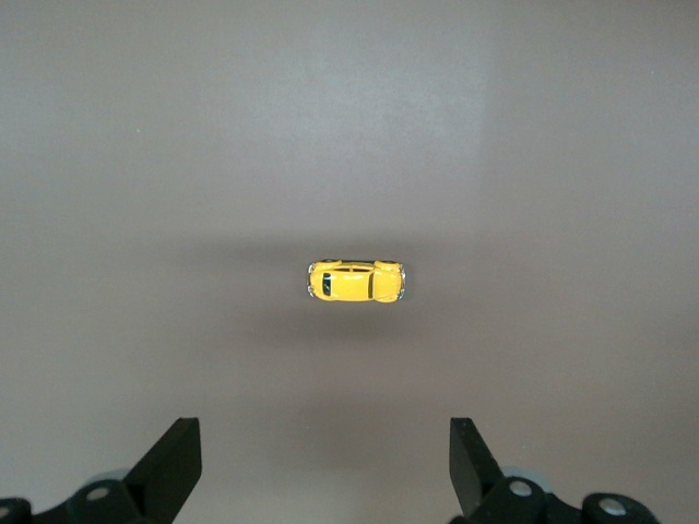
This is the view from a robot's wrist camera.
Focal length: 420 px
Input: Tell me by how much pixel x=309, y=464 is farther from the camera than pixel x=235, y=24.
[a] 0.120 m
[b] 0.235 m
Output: [a] 0.120 m
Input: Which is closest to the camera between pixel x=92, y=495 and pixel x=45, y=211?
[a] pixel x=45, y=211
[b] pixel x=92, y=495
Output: [b] pixel x=92, y=495
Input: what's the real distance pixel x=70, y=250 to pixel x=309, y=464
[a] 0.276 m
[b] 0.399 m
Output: [b] 0.399 m
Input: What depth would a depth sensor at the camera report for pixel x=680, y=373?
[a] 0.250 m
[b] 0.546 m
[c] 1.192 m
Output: [b] 0.546 m
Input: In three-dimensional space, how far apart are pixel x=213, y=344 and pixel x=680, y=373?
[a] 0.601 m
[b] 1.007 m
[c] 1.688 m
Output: [a] 0.601 m
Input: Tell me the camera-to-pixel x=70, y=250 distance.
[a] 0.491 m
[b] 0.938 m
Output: [a] 0.491 m
